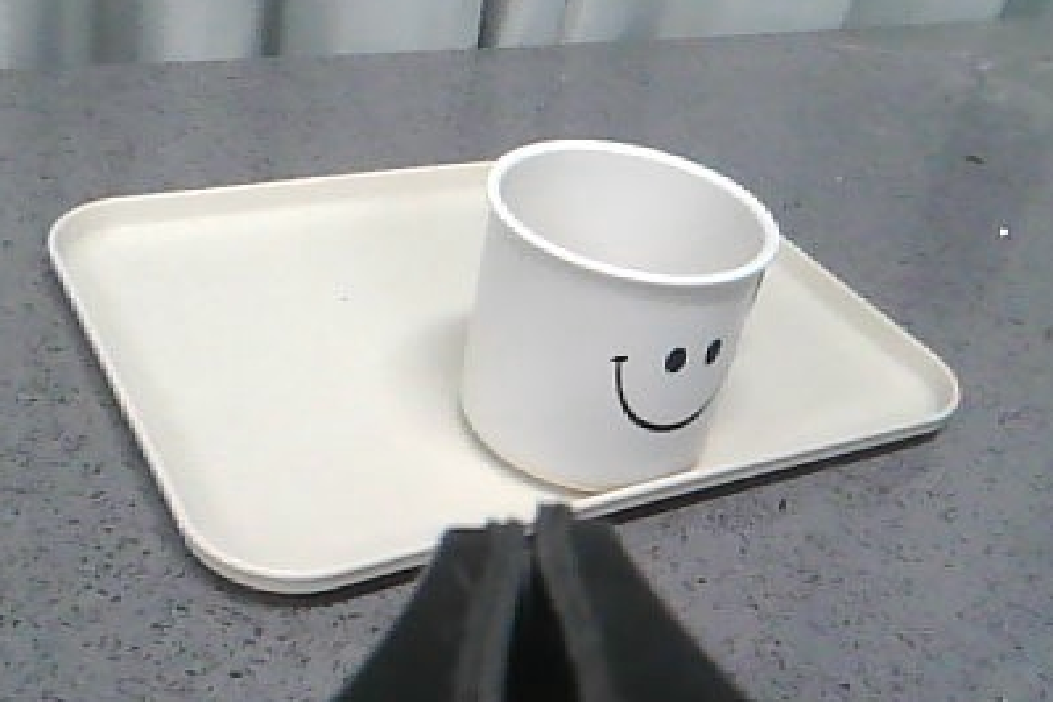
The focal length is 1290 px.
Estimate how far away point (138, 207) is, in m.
0.512
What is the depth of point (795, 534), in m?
0.428
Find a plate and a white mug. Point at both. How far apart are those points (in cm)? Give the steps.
Plate: at (273, 325), depth ~ 47.5 cm
White mug: at (613, 399), depth ~ 39.4 cm
Offset in the image plane ~ 12.1 cm
Depth offset = 47.5 - 39.4 = 8.1 cm
Total distance = sqrt(offset in the image plane**2 + depth offset**2) = sqrt(12.1**2 + 8.1**2) = 14.6 cm
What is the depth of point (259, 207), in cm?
54.1
